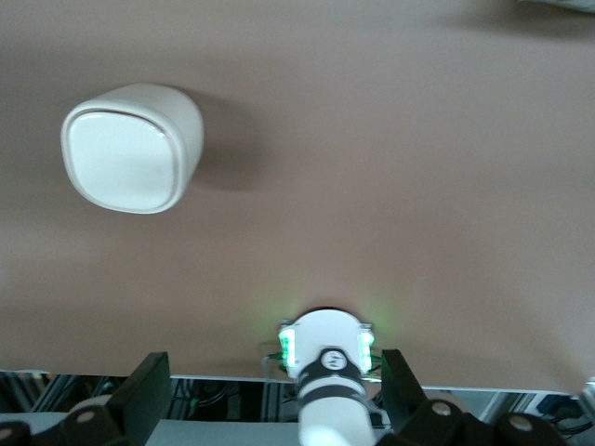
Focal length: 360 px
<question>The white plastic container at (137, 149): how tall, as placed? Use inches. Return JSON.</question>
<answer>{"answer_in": 5.4}</answer>
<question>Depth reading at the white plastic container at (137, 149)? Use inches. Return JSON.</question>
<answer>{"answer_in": 15.4}</answer>
